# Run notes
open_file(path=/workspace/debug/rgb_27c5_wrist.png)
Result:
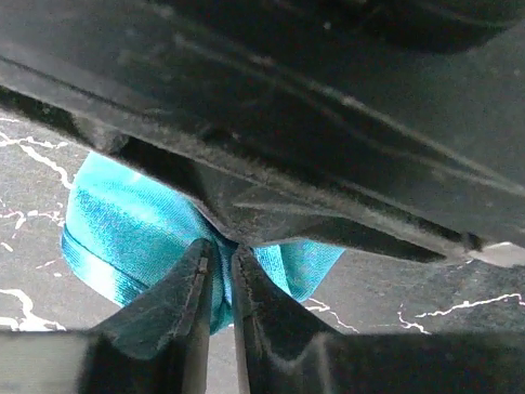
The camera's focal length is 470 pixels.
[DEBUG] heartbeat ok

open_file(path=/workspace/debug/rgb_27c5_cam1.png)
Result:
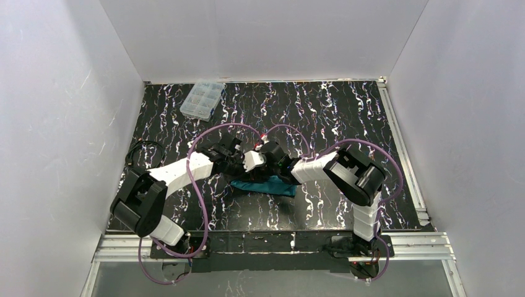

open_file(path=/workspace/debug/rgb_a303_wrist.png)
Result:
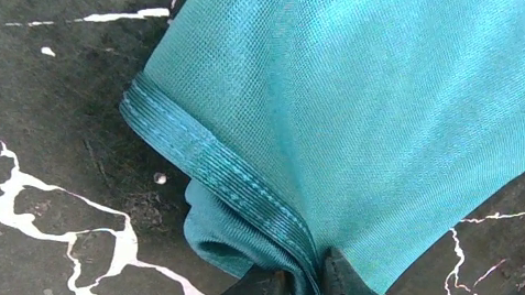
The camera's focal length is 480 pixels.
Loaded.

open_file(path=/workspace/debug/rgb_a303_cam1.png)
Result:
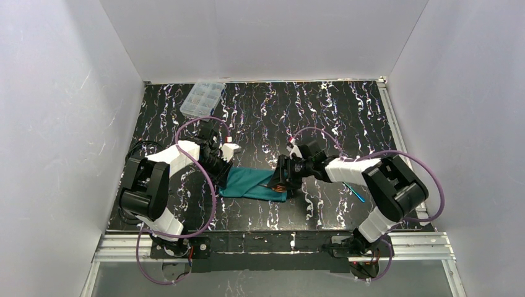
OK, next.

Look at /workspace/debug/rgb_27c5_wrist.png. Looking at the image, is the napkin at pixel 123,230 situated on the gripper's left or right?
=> left
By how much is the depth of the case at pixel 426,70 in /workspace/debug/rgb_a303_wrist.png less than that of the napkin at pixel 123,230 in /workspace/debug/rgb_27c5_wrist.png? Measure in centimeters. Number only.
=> 2.2
